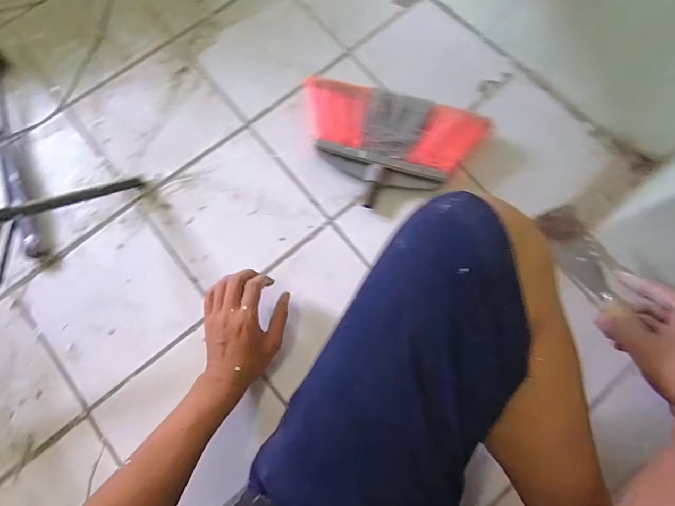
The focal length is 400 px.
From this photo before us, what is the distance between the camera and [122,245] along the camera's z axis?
60.0 cm

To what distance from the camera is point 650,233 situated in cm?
47.0

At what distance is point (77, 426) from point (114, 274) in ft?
0.694

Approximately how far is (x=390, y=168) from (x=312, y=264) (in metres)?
0.184

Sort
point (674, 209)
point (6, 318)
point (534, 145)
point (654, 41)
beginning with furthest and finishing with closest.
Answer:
point (534, 145) → point (6, 318) → point (654, 41) → point (674, 209)

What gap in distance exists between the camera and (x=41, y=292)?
583 mm

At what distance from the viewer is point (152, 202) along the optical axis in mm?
613

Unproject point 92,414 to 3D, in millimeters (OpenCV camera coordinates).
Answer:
(-337, 222, 545)

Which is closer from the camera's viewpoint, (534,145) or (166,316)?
(166,316)

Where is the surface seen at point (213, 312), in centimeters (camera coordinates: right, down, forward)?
(-15.6, 7.5, 49.9)

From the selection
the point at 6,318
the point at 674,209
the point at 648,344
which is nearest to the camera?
the point at 648,344

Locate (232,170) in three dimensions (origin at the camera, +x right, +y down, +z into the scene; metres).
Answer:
(-0.167, -0.131, 0.629)

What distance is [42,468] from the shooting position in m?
0.530

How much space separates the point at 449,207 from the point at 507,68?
1.604ft

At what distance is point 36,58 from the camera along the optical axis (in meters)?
0.680

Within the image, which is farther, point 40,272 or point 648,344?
point 40,272

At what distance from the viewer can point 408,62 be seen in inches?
26.78

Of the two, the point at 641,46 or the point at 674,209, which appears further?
the point at 641,46

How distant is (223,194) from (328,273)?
8.24 inches

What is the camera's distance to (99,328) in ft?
1.883

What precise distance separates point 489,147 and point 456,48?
8.07 inches

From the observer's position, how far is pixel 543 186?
659mm

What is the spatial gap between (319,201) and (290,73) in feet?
0.804
